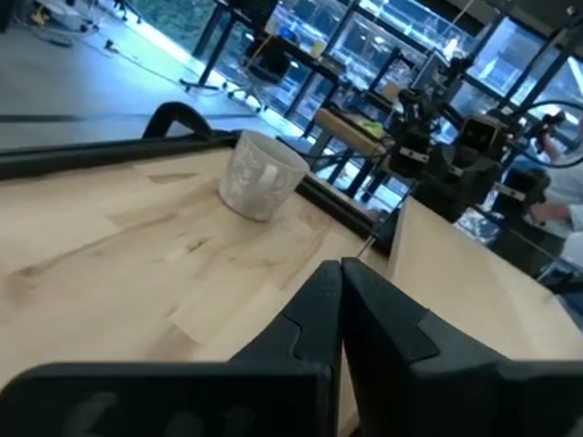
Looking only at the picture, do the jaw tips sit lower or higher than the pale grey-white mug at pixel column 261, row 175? Lower.
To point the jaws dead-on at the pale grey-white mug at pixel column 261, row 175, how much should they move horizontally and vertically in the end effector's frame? Left 2.3 inches; down 3.8 inches.
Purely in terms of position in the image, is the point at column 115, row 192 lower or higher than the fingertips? Higher.
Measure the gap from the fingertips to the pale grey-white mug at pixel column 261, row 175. 17.3 inches.
